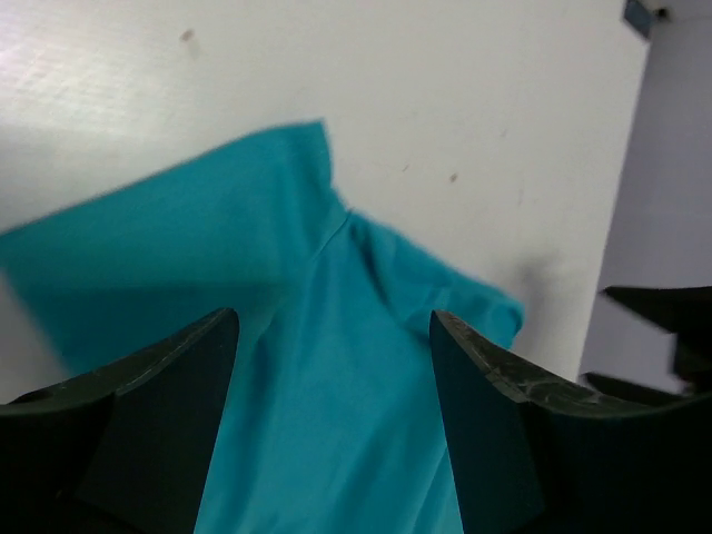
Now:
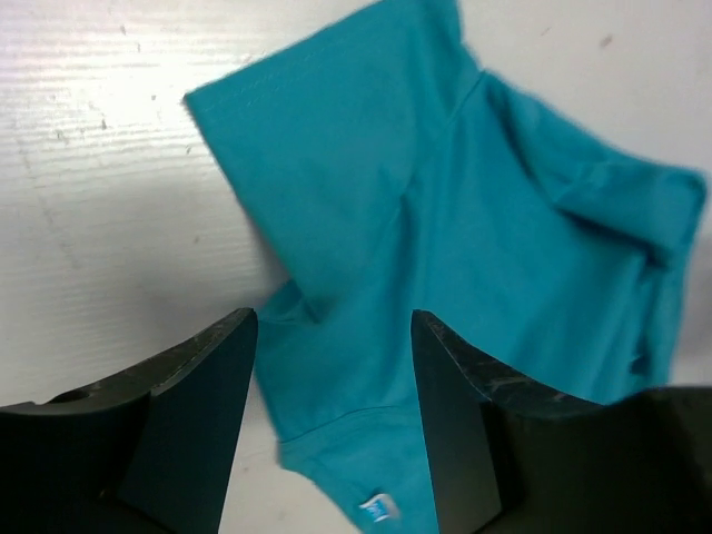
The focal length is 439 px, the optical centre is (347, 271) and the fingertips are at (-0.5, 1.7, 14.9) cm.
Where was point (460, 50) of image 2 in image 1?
[328, 193]
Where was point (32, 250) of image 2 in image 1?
out of view
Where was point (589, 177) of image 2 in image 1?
[434, 301]
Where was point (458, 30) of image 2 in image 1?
[329, 173]
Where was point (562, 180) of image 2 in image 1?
[411, 303]
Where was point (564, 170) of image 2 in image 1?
[414, 294]
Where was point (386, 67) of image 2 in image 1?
[249, 207]
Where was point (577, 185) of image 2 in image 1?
[424, 307]
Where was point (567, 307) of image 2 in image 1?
[408, 417]
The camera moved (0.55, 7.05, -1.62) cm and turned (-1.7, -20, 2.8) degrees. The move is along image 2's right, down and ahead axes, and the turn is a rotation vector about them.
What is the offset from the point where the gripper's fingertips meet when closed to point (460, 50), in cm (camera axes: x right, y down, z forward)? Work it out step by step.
In image 1: (328, 193)
Lens distortion: small
Without the rotation = (328, 193) rotated by (1.7, 20, -2.8) degrees = (481, 173)
Shift in y = 173 − 50 = 123 px
Pixels from centre = 173 − 271 = -98 px
Depth = (focal length × move down − pixels from centre × move ahead) / shift = (439 × 7.05 − (-98) × (-1.62)) / 123 = (3094.95 − 158.76) / 123 = 2936.19 / 123 = 23.9 cm
Right of the camera = (x − centre x) × depth / focal length = (460 − 347) × 23.9 / 439 = 6.2 cm
Down from the camera = (y − centre y) × depth / focal length = (50 − 271) × 23.9 / 439 = -12.0 cm
Offset = (right, down, depth) − fingertips = (6.2, -12.0, 23.9) − (-0.5, 1.7, 14.9) = (6.7, -13.7, 9.0) cm
Between the fingers? no
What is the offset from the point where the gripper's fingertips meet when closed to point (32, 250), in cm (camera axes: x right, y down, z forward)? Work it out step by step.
In image 1: out of view, so can't triangulate
Depth by eye ≈ 18.6 cm
Right of the camera ≈ -13.6 cm
Down from the camera ≈ -0.9 cm
Offset = (right, down, depth) − fingertips = (-13.6, -0.9, 18.6) − (-0.5, 1.7, 14.9) = (-13.1, -2.6, 3.7) cm
Between the fingers? no
